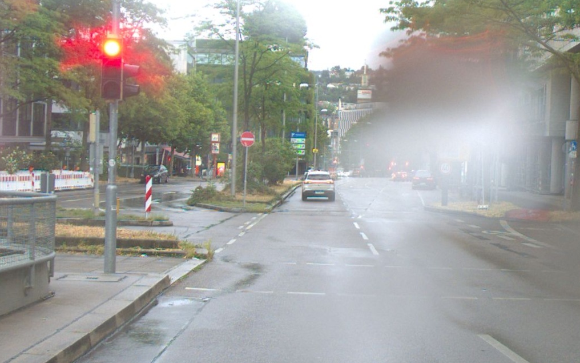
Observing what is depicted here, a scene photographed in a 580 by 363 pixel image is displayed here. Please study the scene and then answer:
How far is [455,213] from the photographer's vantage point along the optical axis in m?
38.4

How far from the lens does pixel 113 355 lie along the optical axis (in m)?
8.06

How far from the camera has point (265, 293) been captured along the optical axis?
40.1 ft

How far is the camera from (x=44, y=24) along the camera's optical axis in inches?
2042

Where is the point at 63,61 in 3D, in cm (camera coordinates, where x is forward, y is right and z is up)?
(6236, -1503, 761)

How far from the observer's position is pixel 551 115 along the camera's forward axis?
6526cm

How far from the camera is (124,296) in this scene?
10652 mm

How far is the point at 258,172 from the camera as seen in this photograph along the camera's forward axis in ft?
165

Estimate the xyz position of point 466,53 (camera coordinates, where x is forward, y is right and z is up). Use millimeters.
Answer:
(43477, 8408, 5814)

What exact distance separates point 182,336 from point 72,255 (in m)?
7.86

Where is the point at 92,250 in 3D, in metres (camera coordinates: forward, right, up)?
(16.76, -3.53, -1.17)

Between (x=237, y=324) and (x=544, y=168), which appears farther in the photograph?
(x=544, y=168)

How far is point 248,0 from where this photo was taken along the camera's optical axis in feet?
157

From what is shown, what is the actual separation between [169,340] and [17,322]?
1387 mm

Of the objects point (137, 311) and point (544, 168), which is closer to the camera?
point (137, 311)

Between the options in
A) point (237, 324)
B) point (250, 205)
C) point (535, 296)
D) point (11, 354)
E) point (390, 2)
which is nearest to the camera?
point (11, 354)

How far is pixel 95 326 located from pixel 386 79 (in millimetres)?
34142

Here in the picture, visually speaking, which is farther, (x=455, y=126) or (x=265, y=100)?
(x=265, y=100)

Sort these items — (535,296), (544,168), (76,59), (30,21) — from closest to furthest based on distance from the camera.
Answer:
1. (535,296)
2. (30,21)
3. (76,59)
4. (544,168)

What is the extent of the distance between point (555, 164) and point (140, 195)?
148 ft

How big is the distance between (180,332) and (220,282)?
4.31 meters

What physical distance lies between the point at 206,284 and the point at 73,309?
12.0ft

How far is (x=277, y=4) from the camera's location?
49164mm
